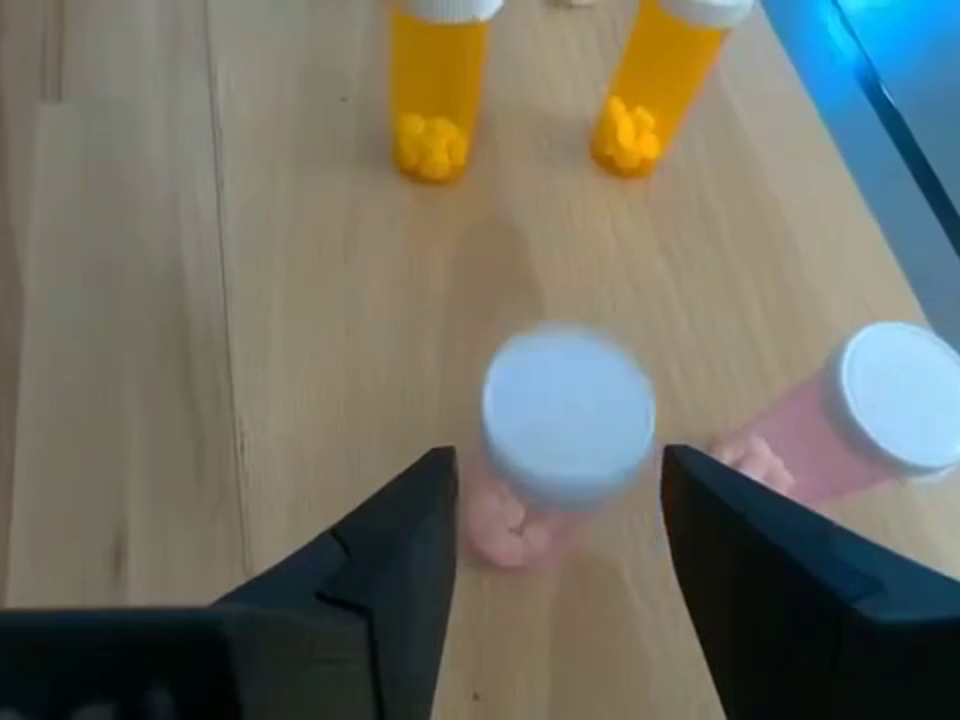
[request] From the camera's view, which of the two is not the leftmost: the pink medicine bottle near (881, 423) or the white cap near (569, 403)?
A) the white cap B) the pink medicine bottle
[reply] B)
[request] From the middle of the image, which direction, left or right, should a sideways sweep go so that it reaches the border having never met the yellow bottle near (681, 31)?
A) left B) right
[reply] A)
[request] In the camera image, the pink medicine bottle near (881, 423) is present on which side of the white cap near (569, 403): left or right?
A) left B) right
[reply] B)
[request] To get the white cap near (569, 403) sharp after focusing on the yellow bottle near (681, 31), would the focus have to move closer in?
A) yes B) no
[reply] A)
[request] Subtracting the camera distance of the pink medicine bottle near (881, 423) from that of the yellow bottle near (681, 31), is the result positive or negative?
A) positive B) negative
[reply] A)
